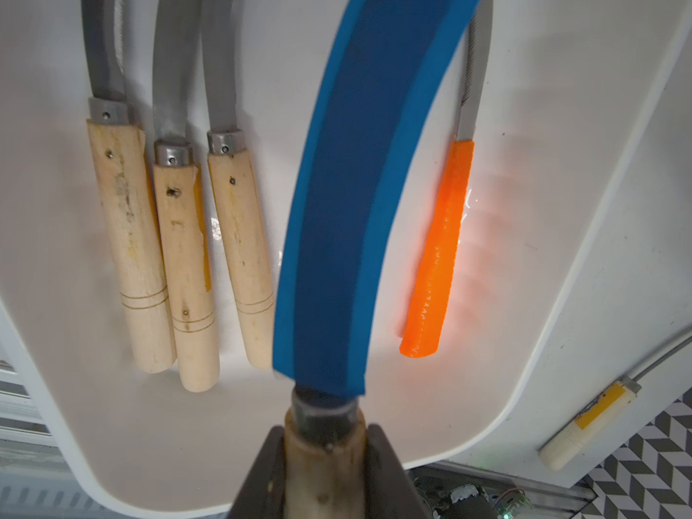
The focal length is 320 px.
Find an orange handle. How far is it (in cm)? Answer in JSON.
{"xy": [436, 266], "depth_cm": 21.5}
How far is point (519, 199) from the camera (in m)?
0.179
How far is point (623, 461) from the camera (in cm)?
48.2
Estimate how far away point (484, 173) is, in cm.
19.3
